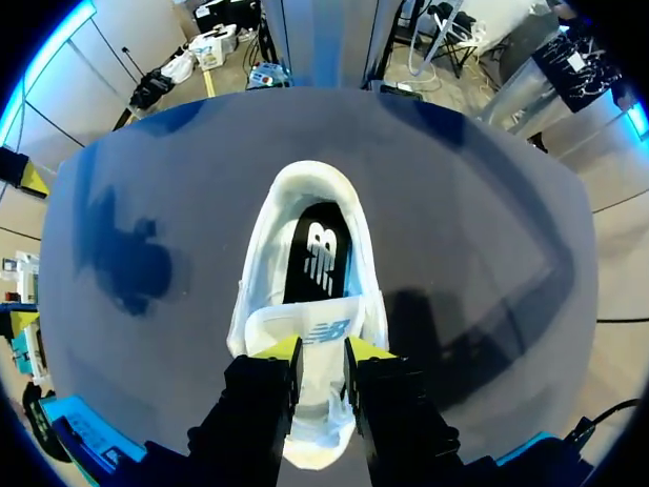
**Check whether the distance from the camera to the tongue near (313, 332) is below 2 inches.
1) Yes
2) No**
2

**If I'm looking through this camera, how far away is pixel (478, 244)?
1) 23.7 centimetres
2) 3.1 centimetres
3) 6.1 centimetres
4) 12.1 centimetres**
1

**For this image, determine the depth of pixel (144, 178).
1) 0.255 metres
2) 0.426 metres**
1

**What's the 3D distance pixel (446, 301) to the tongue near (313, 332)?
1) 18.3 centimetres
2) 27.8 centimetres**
1

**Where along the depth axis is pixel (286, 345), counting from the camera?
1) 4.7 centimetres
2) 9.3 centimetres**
2

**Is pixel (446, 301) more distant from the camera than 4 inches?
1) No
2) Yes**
2

